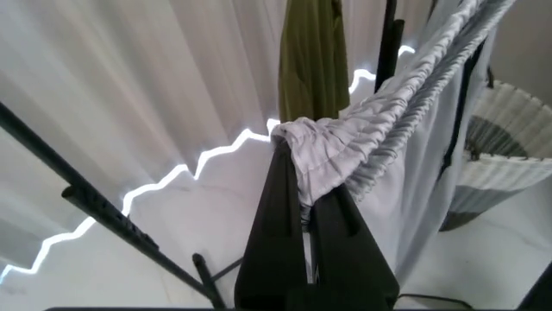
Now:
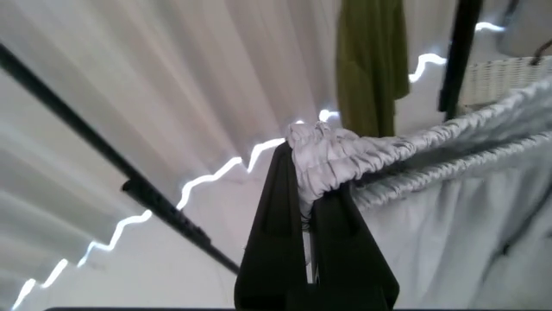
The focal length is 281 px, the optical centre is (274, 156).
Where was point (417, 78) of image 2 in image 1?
[352, 90]
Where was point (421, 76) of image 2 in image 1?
[356, 89]
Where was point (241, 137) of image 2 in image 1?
[188, 144]
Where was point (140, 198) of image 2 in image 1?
[83, 204]
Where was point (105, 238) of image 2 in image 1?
[27, 260]
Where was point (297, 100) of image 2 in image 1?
[243, 108]
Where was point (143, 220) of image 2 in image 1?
[76, 237]
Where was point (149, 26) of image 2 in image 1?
[89, 26]
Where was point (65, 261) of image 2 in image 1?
out of view
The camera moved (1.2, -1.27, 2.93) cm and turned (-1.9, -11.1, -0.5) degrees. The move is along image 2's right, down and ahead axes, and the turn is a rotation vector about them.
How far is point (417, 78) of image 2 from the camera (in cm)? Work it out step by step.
Match in image 1: (352, 90)
Lens distortion: small
With the camera's turn undone = (352, 90) rotated by (1.9, 11.1, 0.5) degrees = (417, 75)
Disparity in y = 75 - 78 = -3 px, too small to triangulate
Estimated depth ≈ 150.3 cm
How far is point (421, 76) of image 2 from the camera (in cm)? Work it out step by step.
Match in image 1: (356, 89)
Lens distortion: small
With the camera's turn undone = (356, 89) rotated by (1.9, 11.1, 0.5) degrees = (421, 74)
Disparity in y = 74 - 76 = -2 px, too small to triangulate
Estimated depth ≈ 150.9 cm
